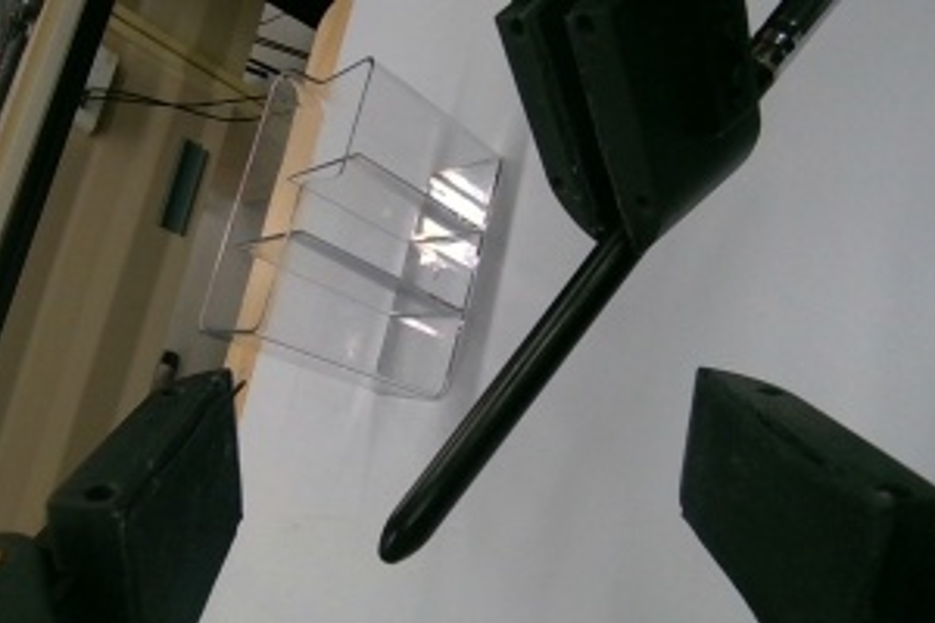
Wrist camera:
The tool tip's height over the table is 13.4 cm.
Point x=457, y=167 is 2.7 cm above the table.
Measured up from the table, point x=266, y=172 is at 9.2 cm.
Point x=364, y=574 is 0.0 cm above the table.
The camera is 21.2 cm above the table.
